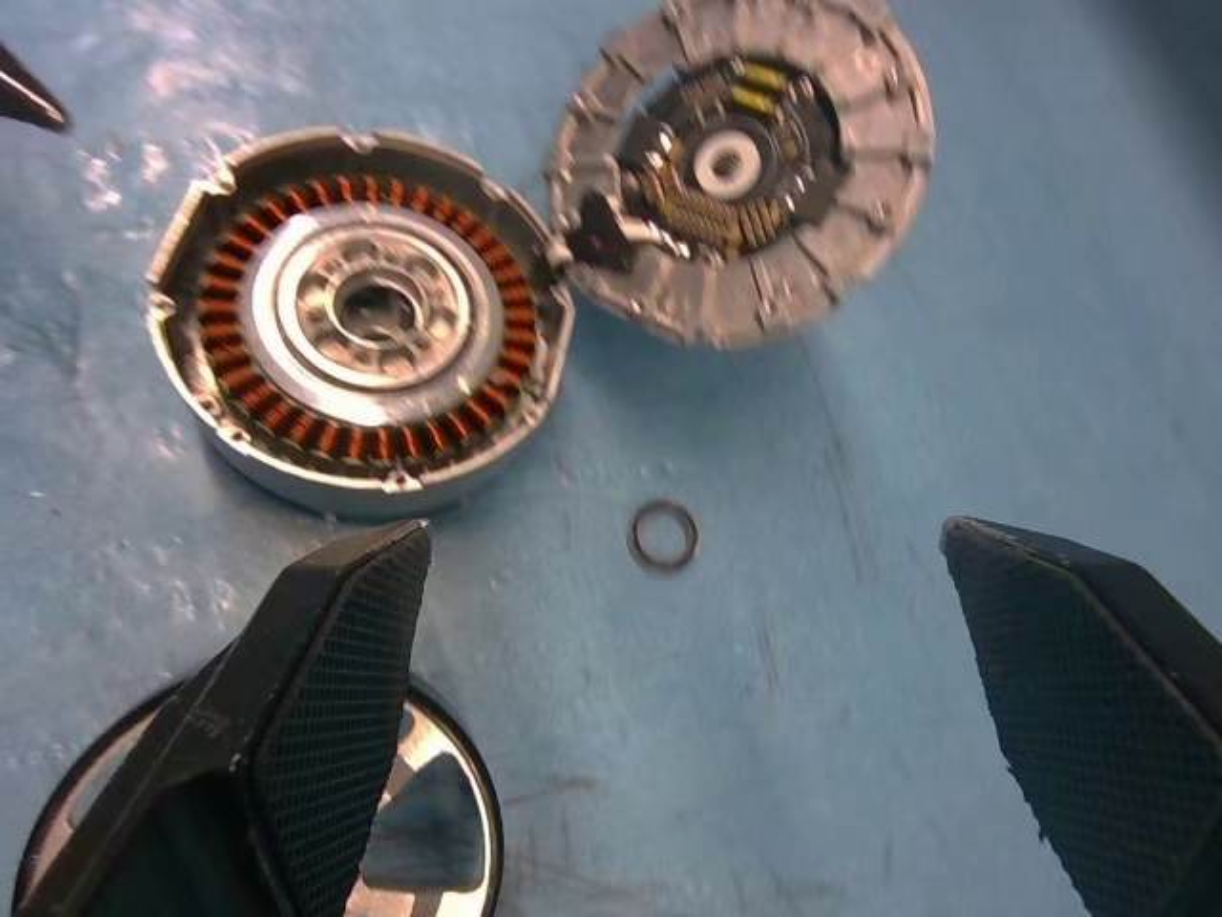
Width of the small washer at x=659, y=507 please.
Looks like 2.1 centimetres.

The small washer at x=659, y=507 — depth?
21.8 centimetres from the camera.

